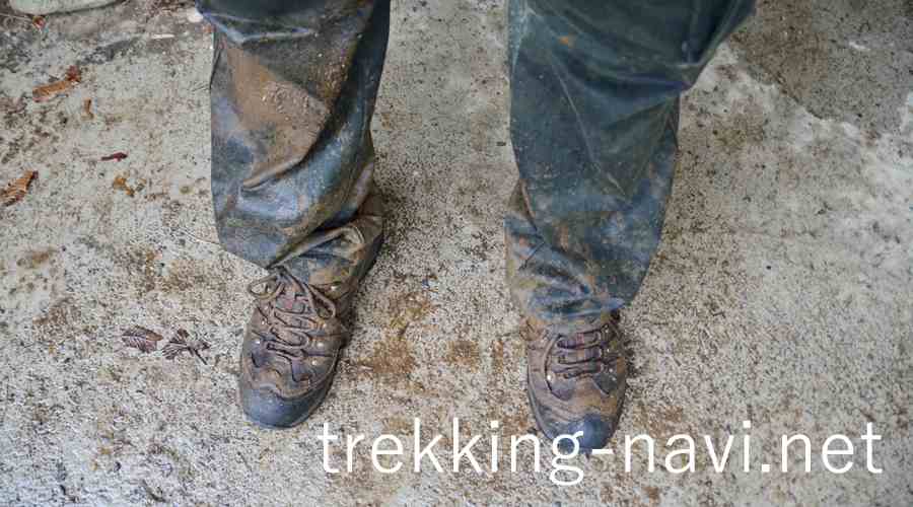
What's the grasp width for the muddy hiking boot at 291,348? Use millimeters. I'd estimate 109 mm.
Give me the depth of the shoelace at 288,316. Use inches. Close to 53.3 in.
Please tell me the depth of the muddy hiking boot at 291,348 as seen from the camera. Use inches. Roughly 53.1 in from the viewpoint.
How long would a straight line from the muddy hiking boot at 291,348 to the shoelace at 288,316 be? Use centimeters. About 3.6 cm, straight-line.
